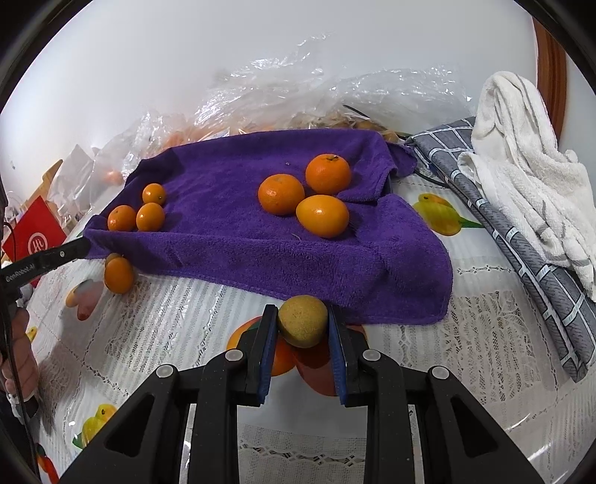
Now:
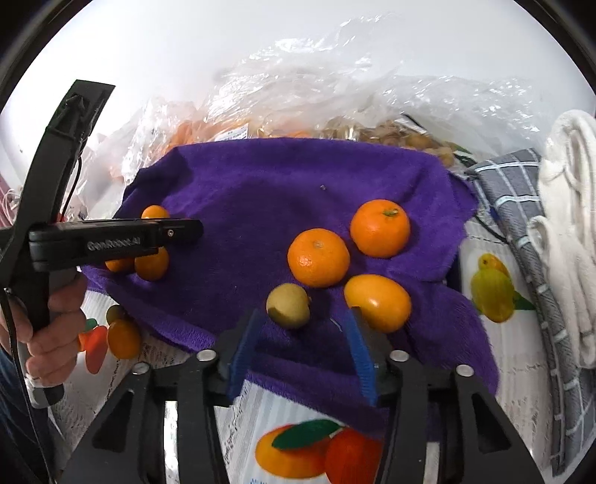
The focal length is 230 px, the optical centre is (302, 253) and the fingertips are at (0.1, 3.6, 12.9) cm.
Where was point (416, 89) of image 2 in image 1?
[354, 83]
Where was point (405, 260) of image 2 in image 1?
[349, 191]
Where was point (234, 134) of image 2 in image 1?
[218, 136]
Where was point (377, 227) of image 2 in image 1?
[323, 167]
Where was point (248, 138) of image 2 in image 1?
[229, 136]
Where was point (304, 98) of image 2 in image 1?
[273, 103]
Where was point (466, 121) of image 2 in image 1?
[397, 102]
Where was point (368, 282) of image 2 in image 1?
[314, 198]
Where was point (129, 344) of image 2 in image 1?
[124, 280]
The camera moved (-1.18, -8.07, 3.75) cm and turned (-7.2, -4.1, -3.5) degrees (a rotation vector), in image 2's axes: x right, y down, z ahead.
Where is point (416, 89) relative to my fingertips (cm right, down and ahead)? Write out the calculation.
In image 1: (354, 83)
Lens distortion: too large to triangulate
Depth by eye ≈ 15.3 cm
Right of the camera ≈ 10.5 cm
Down from the camera ≈ -15.2 cm
Offset = (right, down, depth) - fingertips = (10.5, -15.2, 15.3) - (0.1, 3.6, 12.9) = (10.4, -18.8, 2.4) cm
Between the fingers? no
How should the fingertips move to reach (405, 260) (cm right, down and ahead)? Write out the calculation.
In image 1: (349, 191)
Lens distortion: small
With the camera's turn undone = (349, 191) rotated by (7.2, 4.1, 3.5) degrees = (374, 161)
Shift in y = 161 - 260 = -99 px
Pixels from centre = 161 - 253 = -92 px
Depth = (focal length * move down - pixels from centre * move ahead) / shift = (230 * (-8.07) - (-92) * 3.75) / (-99) = (-1856.1 - (-345)) / (-99) = -1511.1 / (-99) = 15.3 cm
Right of the camera ≈ 7.4 cm
Down from the camera ≈ 0.5 cm
Offset = (right, down, depth) - fingertips = (7.4, 0.5, 15.3) - (0.1, 3.6, 12.9) = (7.3, -3.1, 2.4) cm
Between the fingers? no
